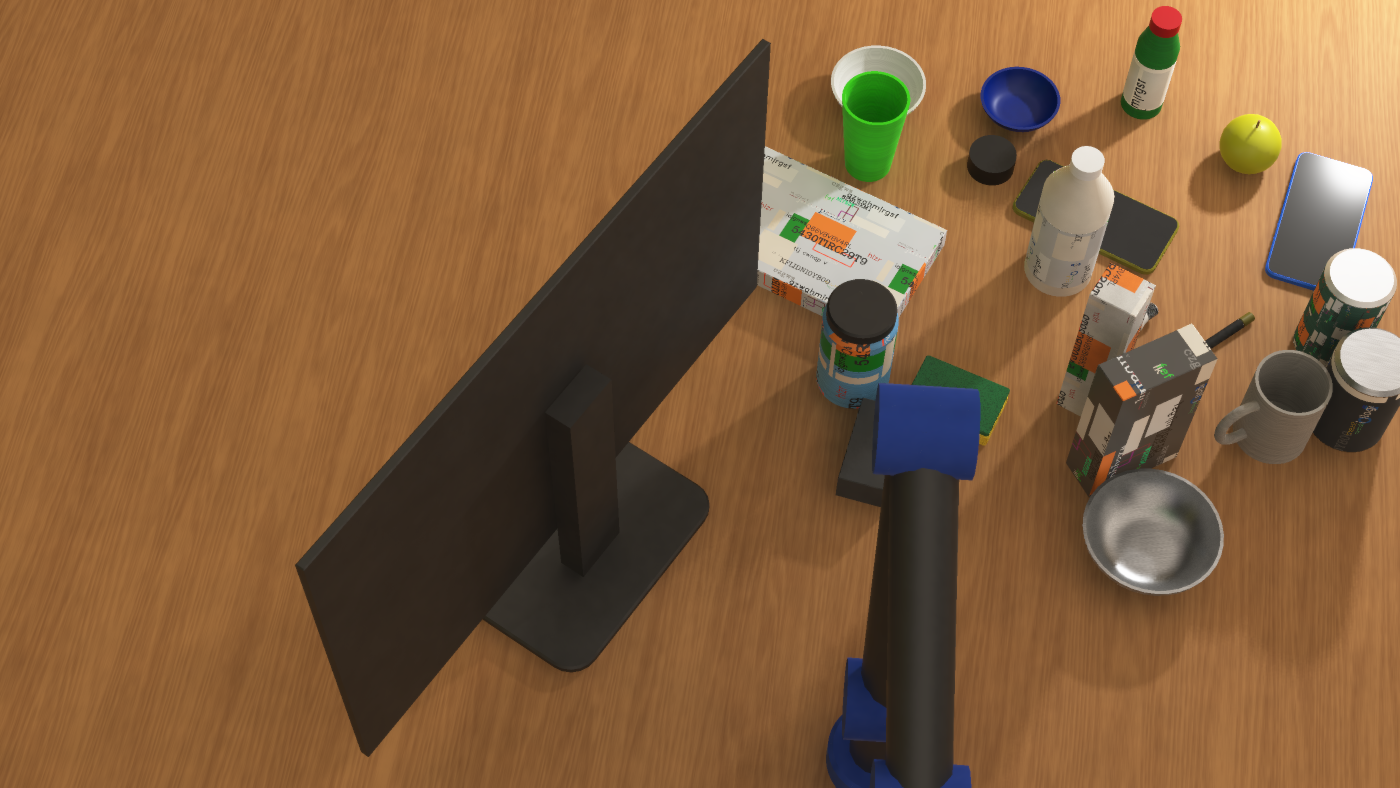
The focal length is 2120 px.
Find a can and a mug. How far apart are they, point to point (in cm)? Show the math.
Can: pixel (1345, 301), depth: about 193.0 cm
Mug: pixel (1273, 425), depth: about 192.5 cm
Difference in the image plane: about 13.1 cm
Depth difference = 193.0 - 192.5 = 0.5 cm
Distance = sqrt(difference in the image plane^2 + depth difference^2) = sqrt(13.1^2 + 0.5^2) = 13.1 cm
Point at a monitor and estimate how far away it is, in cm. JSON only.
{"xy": [542, 440], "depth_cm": 170.9}
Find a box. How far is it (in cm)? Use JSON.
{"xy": [1105, 331], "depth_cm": 187.5}
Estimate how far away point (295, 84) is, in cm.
219.8
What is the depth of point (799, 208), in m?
2.09
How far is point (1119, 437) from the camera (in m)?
1.87
